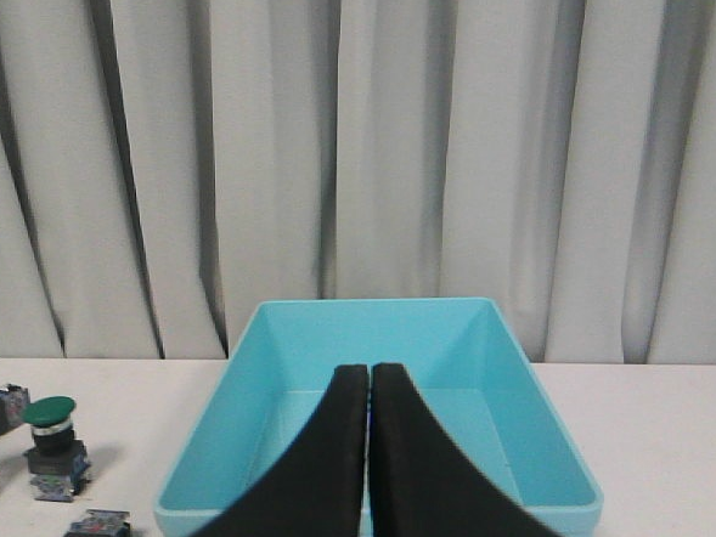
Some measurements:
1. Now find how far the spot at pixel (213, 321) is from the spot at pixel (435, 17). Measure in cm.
approx 41.0 centimetres
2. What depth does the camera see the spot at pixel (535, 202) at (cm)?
I'd say 62.7 centimetres.
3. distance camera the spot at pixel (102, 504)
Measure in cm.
Roughly 47.5 centimetres.
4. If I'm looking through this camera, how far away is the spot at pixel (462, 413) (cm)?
I'd estimate 57.9 centimetres.
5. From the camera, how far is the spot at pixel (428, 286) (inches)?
26.3 inches, roughly.
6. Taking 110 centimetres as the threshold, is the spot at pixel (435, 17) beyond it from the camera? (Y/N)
N
